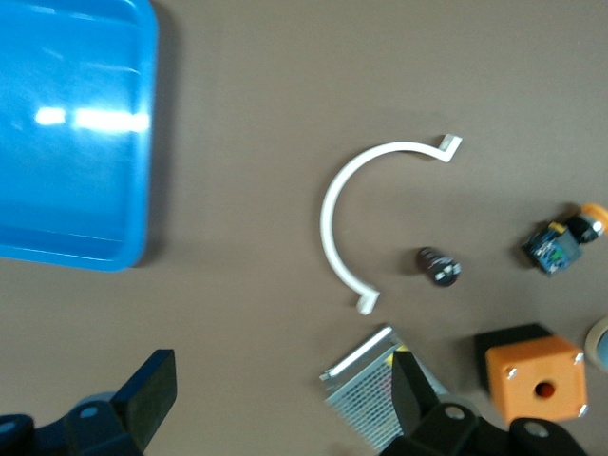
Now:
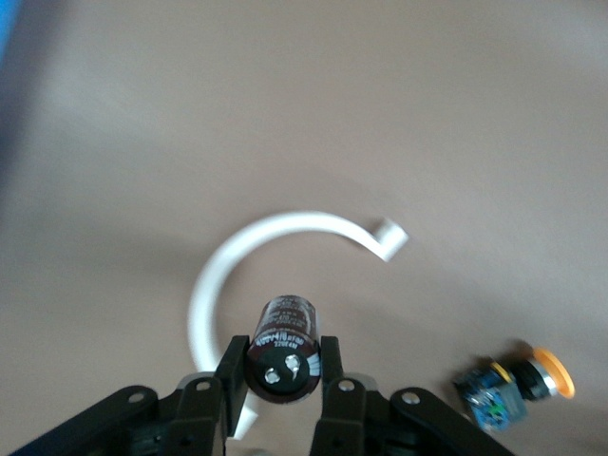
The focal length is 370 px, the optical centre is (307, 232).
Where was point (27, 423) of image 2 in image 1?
[228, 333]
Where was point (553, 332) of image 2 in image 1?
[596, 190]
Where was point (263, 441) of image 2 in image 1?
[386, 314]
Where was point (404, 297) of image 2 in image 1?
[469, 190]
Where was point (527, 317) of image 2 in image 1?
[571, 183]
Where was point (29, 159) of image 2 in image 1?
[185, 156]
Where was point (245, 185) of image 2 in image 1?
[334, 136]
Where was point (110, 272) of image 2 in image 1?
[256, 220]
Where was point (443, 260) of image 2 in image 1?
[494, 155]
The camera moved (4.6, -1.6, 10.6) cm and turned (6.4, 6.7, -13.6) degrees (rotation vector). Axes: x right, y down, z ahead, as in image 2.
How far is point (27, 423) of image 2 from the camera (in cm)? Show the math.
Same point in image 1: (228, 333)
Lens distortion: small
Without the rotation = (228, 333) rotated by (-6.4, -6.7, 13.6) degrees = (149, 355)
Disparity in x = 149 − 27 = 122 px
Pixels from centre = 149 − 307 = -158 px
Depth = (focal length × move right − pixels from centre × move ahead) / disparity = (370 × 4.6 − (-158) × 10.6) / 122 = (1702 − (-1674.8)) / 122 = 3376.8 / 122 = 27.7 cm
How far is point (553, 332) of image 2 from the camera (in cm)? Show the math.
Same point in image 1: (596, 190)
Lens distortion: small
Without the rotation = (596, 190) rotated by (-6.4, -6.7, 13.6) degrees = (530, 292)
Disparity in y = 292 − 332 = -40 px
Pixels from centre = 292 − 232 = 60 px
Depth = (focal length × move down − pixels from centre × move ahead) / disparity = (370 × (-1.6) − 60 × 10.6) / (-40) = (-592 − 636) / (-40) = -1228 / (-40) = 30.7 cm
